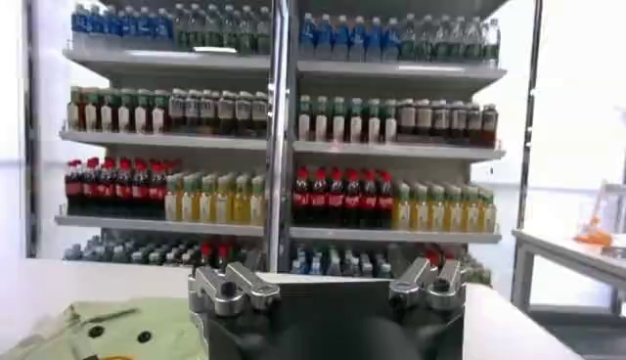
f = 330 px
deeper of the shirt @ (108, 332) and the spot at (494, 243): The spot at (494, 243).
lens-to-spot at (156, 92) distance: 1.39 metres.
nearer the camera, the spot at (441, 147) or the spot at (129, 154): The spot at (441, 147).
